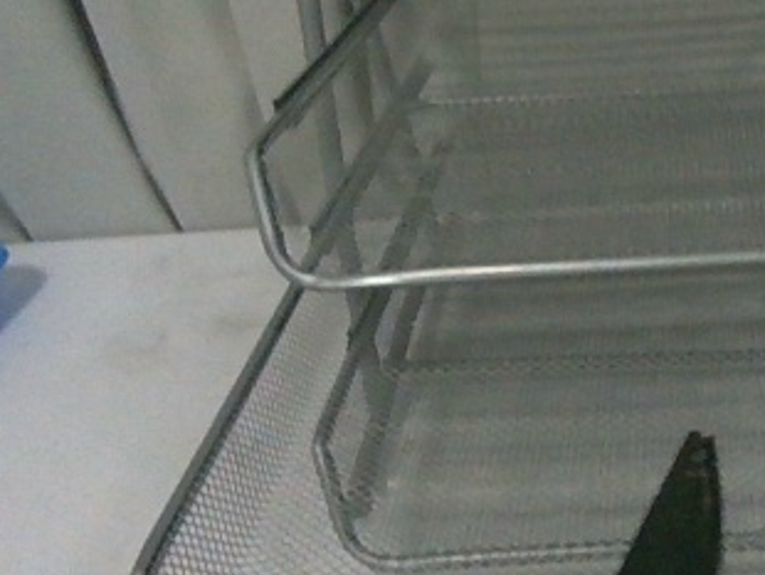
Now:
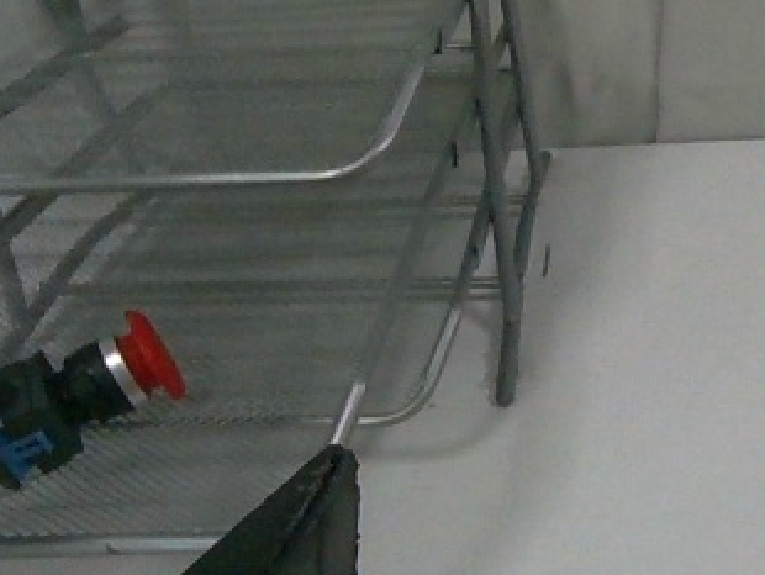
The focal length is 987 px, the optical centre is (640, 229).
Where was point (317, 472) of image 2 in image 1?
on the gripper
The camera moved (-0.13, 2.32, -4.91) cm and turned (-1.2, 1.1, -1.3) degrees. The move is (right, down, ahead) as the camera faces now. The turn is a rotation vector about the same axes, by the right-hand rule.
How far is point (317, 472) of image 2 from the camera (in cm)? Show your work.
Match in image 1: it moves with the camera, so can't triangulate
Depth ≈ 9.1 cm
